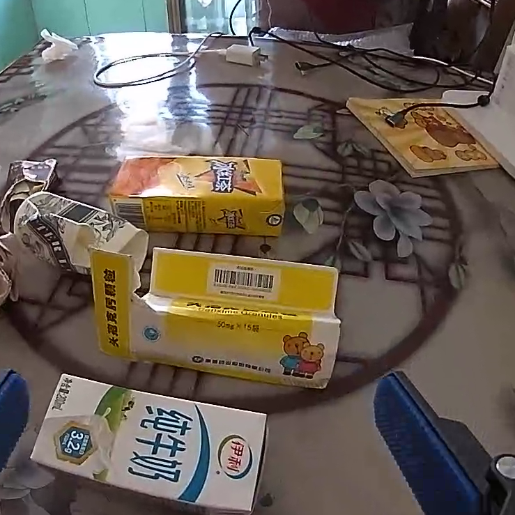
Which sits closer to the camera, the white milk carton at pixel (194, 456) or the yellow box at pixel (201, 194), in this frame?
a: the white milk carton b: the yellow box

a

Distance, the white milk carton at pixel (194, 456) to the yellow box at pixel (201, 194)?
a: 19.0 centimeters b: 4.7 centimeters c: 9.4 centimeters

a

